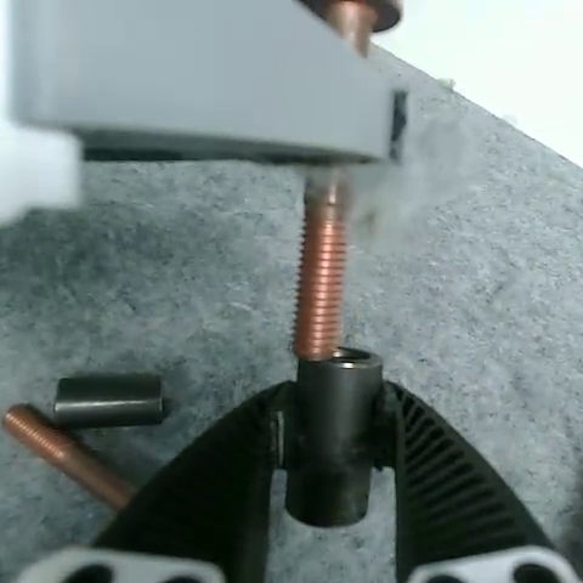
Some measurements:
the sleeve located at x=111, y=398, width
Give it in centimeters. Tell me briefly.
Maybe 1.8 cm.
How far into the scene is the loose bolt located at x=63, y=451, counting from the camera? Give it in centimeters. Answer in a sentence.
It's 17.9 cm away.
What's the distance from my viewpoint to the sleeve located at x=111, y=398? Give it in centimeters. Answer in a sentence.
The sleeve located at x=111, y=398 sits about 18.9 cm away.
